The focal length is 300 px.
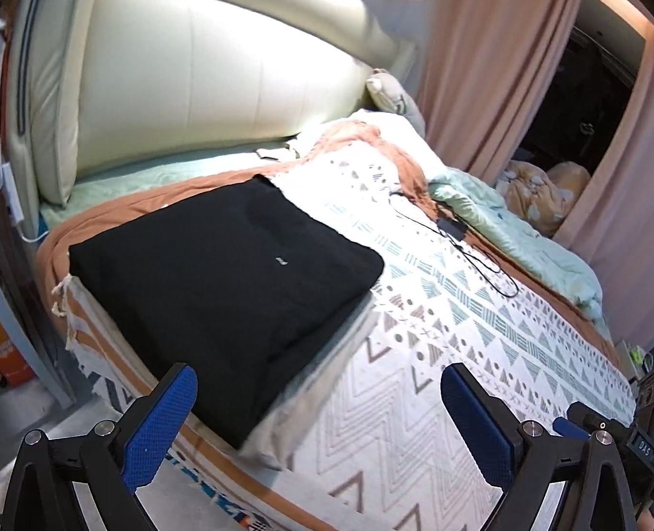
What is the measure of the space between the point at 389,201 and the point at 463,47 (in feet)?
4.14

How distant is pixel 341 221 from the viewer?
25.63 inches

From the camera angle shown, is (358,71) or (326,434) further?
(358,71)

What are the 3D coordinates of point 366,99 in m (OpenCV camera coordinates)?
(0.186, -0.767, 1.209)

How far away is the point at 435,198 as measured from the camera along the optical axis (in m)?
1.11

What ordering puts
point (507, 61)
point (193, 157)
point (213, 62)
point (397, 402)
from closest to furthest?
point (397, 402)
point (213, 62)
point (193, 157)
point (507, 61)

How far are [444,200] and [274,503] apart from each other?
1.16m

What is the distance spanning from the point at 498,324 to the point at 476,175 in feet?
3.89

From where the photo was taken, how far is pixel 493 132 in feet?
4.42

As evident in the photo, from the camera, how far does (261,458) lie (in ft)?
0.61

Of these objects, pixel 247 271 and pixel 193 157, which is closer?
pixel 247 271

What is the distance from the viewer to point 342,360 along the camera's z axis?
318 mm

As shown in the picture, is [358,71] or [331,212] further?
[358,71]

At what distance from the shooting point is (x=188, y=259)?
0.863 ft

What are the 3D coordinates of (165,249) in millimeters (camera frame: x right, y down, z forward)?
(-157, -17, 259)

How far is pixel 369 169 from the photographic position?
830mm

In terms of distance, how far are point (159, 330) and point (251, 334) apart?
0.07 m

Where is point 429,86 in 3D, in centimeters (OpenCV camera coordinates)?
(59.8, -104.5, 142.6)

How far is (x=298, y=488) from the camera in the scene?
0.691ft

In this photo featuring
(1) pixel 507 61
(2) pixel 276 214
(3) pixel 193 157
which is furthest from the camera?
(1) pixel 507 61

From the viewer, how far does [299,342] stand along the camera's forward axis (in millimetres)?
257

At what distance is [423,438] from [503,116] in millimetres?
1653

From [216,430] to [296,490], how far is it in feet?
0.36
